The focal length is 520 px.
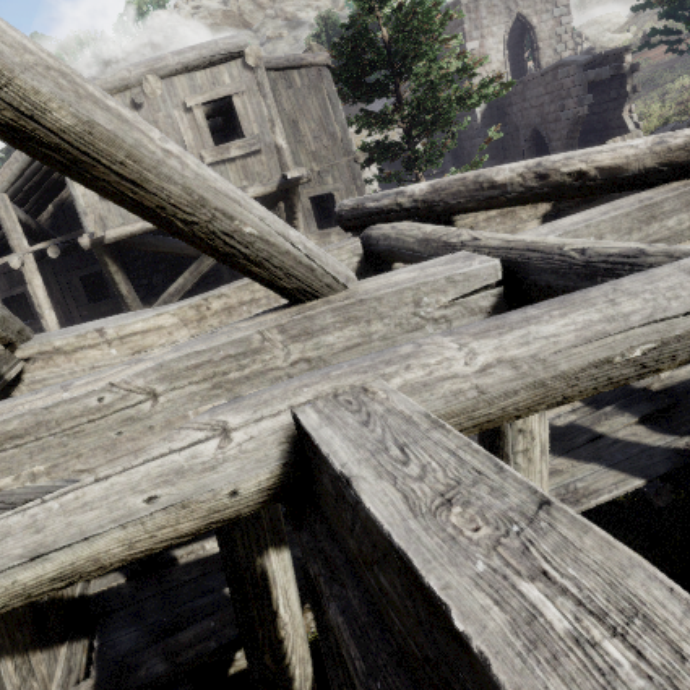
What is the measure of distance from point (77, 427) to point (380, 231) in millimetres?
3923

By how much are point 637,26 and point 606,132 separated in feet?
205

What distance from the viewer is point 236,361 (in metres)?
3.38

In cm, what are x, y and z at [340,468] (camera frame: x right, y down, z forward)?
(-2, 38, 159)

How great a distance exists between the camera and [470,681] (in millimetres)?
1041

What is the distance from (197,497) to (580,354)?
1621mm

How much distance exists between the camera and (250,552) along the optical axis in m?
3.78

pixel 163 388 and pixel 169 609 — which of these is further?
pixel 169 609

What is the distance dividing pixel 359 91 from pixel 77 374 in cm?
1437

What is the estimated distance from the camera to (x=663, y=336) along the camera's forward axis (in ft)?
7.63

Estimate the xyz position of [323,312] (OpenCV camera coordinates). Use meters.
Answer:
(-0.16, -0.22, 3.52)

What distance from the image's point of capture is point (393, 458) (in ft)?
5.22

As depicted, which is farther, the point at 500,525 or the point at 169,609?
the point at 169,609

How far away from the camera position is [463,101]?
49.4ft

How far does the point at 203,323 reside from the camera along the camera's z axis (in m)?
5.78

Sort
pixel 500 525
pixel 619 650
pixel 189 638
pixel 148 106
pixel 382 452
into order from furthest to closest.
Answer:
pixel 148 106, pixel 189 638, pixel 382 452, pixel 500 525, pixel 619 650

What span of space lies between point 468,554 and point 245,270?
8.24ft

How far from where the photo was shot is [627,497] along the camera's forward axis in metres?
7.77

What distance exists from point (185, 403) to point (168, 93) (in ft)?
32.1

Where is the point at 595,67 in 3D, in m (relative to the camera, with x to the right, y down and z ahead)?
(11.54, -13.07, 26.37)

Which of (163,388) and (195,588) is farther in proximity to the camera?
(195,588)

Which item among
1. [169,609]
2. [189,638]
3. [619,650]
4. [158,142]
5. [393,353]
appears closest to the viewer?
[619,650]

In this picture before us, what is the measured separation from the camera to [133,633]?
17.4ft
